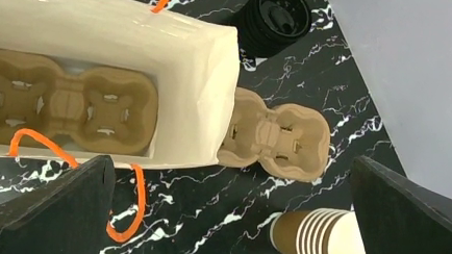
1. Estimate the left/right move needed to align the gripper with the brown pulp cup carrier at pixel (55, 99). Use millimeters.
left 210
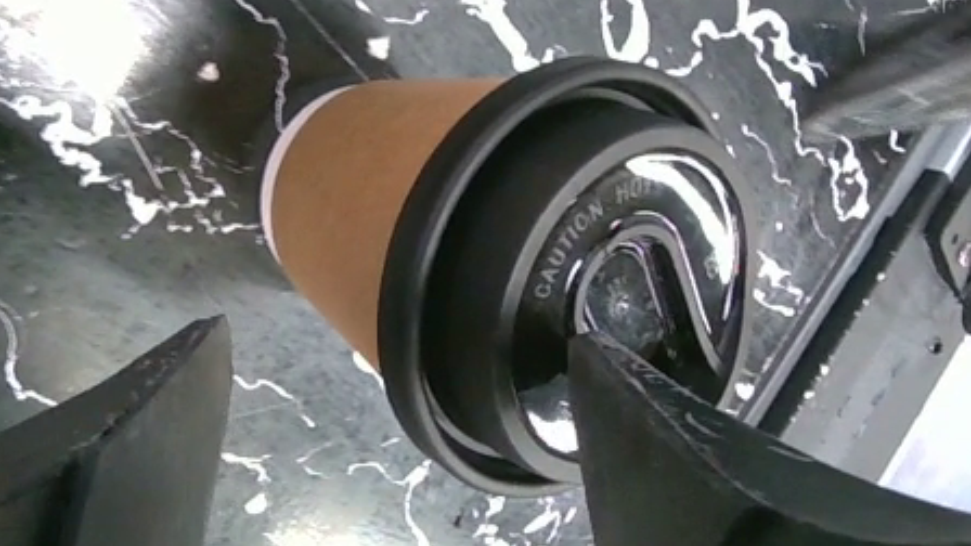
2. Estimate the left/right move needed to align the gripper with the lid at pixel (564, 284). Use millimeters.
right 27
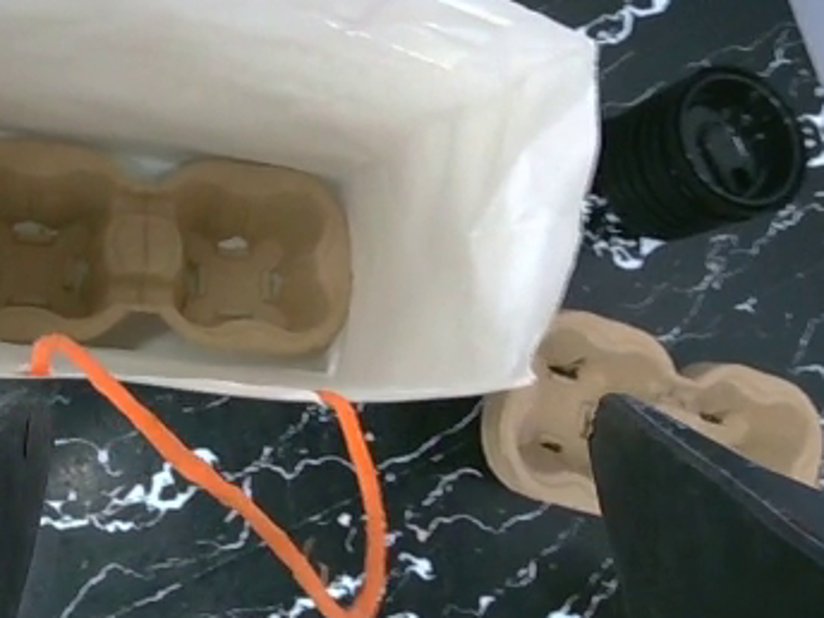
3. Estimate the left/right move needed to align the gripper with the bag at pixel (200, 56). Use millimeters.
left 45
